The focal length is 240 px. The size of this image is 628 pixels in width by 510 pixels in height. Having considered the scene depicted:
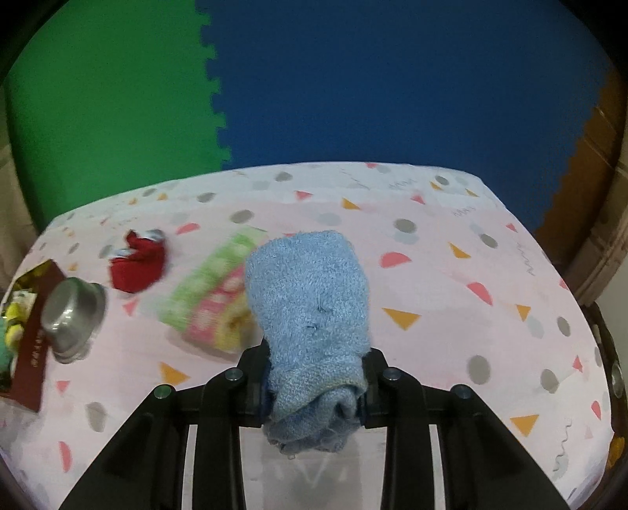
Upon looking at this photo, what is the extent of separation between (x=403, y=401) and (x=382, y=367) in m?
0.022

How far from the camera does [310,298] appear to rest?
10.8cm

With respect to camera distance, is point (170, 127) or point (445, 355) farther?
point (170, 127)

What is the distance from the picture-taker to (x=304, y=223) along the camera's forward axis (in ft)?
1.011

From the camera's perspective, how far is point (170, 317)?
157mm

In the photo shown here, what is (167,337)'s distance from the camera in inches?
7.68

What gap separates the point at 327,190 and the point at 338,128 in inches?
5.78

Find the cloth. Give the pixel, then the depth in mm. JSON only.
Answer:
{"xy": [137, 262], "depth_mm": 222}

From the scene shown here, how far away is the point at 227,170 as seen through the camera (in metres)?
0.453

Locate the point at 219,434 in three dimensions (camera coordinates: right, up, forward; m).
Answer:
(-0.025, -0.045, 0.050)

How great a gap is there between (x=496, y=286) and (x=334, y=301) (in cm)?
24.6

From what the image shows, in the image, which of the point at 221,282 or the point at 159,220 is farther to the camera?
the point at 159,220

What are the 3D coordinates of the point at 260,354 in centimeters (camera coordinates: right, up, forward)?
(-2.1, -3.7, 9.4)

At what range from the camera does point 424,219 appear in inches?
12.46

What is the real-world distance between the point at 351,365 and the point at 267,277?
2.44 inches

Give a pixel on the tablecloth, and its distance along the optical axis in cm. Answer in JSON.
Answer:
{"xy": [432, 274], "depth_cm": 24.4}

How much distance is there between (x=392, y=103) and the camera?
14.32 inches

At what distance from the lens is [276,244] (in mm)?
135

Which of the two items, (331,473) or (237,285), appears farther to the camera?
(237,285)
